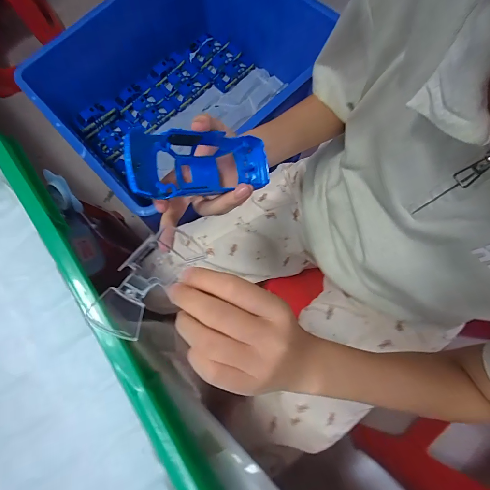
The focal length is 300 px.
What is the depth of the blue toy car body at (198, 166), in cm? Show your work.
Endpoints: (124, 164), (268, 164)
Actual size: about 12.8 cm
Apparent size = 268 - 124 = 144 px
Distance = focal length * actual size / apparent size = 300 * 12.8 / 144 = 26.7 cm
